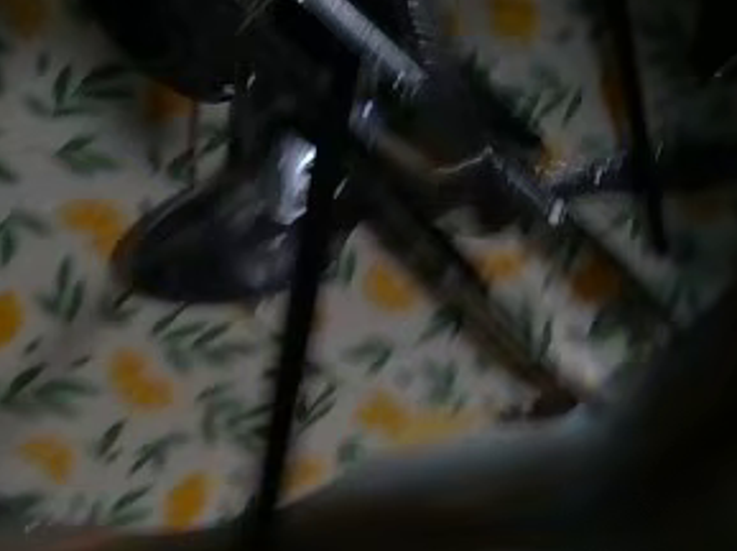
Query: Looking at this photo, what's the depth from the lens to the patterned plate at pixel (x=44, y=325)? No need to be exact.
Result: about 0.28 m
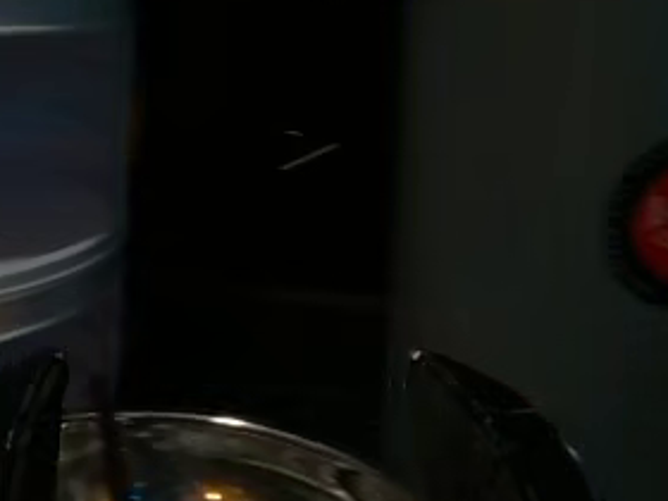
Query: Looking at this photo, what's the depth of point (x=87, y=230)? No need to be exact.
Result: about 0.34 m
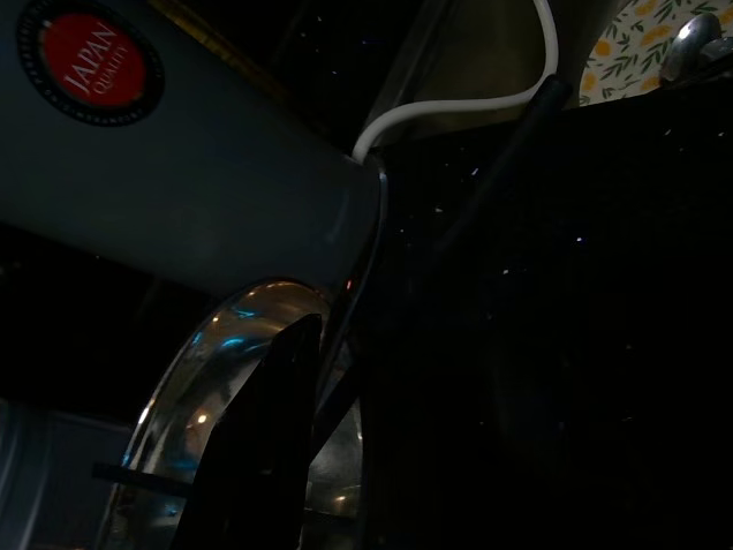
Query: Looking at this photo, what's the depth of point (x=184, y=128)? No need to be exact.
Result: about 0.20 m
